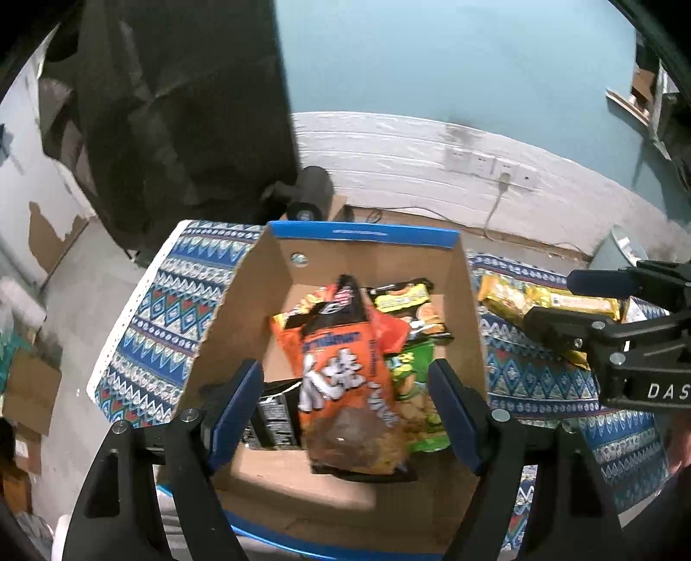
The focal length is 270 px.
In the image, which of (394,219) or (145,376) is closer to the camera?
(145,376)

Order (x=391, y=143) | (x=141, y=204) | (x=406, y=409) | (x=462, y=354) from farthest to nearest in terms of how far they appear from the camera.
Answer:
(x=391, y=143), (x=141, y=204), (x=462, y=354), (x=406, y=409)

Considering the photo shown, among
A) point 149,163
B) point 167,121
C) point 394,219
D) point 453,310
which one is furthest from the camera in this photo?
point 394,219

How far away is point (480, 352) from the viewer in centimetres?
18.0

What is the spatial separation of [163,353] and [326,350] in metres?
0.30

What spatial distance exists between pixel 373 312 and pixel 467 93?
718 mm

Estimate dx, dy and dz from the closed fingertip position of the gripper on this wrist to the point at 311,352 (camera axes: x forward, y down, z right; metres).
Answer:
(0.058, 0.010, -0.023)

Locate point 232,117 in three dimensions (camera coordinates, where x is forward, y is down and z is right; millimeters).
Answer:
(480, -404, -258)

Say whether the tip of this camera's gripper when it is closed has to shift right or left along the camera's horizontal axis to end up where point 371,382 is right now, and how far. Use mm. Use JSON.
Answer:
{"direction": "right", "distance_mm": 22}

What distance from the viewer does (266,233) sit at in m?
0.30

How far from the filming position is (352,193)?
945mm

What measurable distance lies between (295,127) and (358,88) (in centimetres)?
26.2

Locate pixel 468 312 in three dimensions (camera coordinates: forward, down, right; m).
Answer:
(0.220, 0.019, 0.112)

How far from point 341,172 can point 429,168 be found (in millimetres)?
307

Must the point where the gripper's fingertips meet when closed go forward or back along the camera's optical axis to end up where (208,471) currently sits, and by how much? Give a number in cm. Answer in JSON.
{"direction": "back", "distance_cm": 7.5}

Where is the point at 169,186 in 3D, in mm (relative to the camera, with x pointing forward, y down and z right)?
(439, -222, -368)

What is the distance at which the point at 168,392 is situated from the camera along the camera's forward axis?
28.5 cm

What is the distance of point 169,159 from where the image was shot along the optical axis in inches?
15.20

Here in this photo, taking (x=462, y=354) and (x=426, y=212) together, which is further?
(x=426, y=212)

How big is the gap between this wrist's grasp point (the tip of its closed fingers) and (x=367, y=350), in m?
0.07

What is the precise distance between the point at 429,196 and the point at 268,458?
2.968 ft

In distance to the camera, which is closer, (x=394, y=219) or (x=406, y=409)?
(x=406, y=409)

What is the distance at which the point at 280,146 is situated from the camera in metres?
0.72

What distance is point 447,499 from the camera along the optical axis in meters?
0.17

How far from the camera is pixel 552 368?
0.882 feet

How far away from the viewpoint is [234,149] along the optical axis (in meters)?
0.54

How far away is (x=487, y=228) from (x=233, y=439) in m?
1.05
